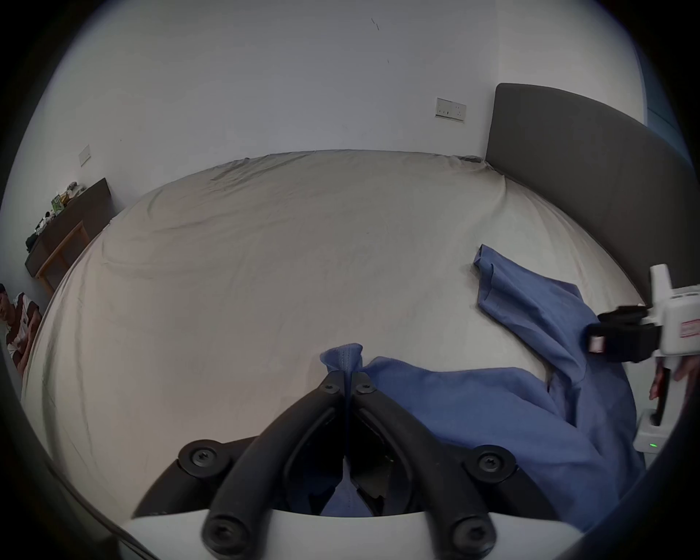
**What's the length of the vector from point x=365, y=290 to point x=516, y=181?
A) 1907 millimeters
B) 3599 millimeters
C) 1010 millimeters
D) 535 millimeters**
C

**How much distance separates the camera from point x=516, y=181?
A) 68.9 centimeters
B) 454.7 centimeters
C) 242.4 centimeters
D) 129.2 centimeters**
A

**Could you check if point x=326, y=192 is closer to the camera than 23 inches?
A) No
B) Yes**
B

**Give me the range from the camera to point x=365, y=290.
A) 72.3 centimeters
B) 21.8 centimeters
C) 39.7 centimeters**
B

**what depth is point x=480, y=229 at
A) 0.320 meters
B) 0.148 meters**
A

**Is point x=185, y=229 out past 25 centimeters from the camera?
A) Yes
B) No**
A

